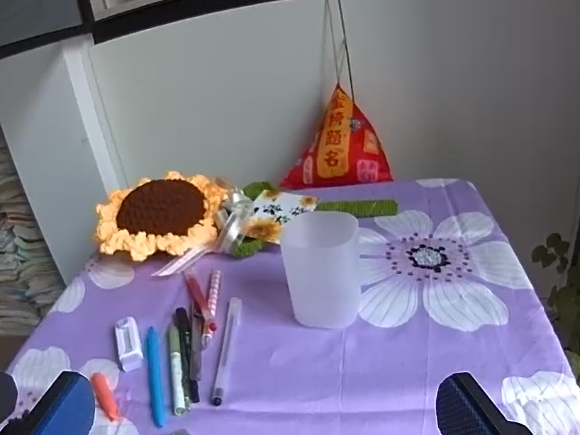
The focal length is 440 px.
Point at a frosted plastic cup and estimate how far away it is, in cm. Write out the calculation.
Pixel: (325, 283)
Edge pixels: (317, 211), (323, 327)
Apparent size = sqrt((323 - 317)^2 + (327 - 211)^2) = 116 px
True size: about 11.3 cm
Distance = focal length * true size / apparent size = 440 * 11.3 / 116 = 42.9 cm
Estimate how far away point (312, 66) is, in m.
0.774
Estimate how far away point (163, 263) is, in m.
0.583
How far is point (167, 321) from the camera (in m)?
0.473
